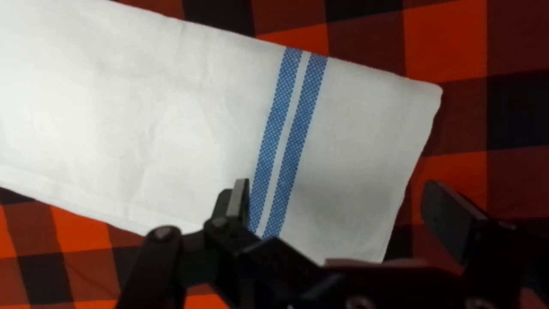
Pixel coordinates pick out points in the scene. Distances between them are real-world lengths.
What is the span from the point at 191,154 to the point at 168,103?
34mm

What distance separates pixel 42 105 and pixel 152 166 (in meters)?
0.084

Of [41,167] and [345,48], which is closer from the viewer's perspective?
[345,48]

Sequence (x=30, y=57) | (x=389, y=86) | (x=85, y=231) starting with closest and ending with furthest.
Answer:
(x=389, y=86) → (x=30, y=57) → (x=85, y=231)

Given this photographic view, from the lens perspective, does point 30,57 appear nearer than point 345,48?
No

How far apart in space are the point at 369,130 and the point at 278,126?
53 millimetres

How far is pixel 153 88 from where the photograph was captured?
19.4cm

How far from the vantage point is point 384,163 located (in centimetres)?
18.4

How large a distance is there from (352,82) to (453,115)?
59 mm

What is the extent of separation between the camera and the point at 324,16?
0.175 meters

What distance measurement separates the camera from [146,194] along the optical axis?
0.684ft

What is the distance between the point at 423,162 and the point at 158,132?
162 millimetres

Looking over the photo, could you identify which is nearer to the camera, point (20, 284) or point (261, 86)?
point (261, 86)

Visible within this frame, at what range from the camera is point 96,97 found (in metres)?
0.201

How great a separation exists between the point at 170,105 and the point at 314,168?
0.097 meters

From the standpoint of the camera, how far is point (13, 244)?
0.787 ft

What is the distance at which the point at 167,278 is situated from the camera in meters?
0.088

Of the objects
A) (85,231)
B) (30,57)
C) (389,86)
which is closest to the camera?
(389,86)

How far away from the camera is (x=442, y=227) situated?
0.142 m

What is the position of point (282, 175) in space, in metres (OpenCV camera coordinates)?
(0.004, 0.012, 0.194)

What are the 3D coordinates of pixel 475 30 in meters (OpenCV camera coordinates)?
(0.105, -0.066, 0.166)

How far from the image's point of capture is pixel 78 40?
19.6 cm

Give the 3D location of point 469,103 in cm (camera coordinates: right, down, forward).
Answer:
(10.7, -2.9, 17.3)
